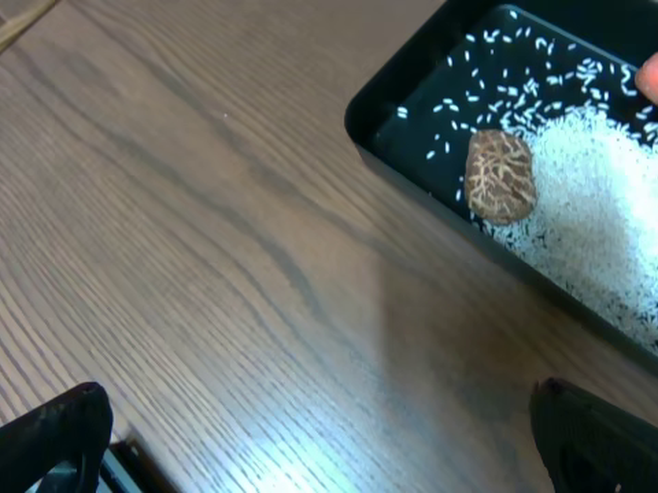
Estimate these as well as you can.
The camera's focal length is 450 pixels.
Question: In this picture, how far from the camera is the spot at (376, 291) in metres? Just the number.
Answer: 0.285

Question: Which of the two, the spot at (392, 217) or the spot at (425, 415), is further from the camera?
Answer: spot at (392, 217)

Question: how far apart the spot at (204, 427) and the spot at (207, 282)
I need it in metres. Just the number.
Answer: 0.094

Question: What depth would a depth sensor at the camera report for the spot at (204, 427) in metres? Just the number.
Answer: 0.276

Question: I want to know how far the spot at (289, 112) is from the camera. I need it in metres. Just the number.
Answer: 0.336

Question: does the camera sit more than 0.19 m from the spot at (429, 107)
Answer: yes

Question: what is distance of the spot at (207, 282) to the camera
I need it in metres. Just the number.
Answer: 0.305

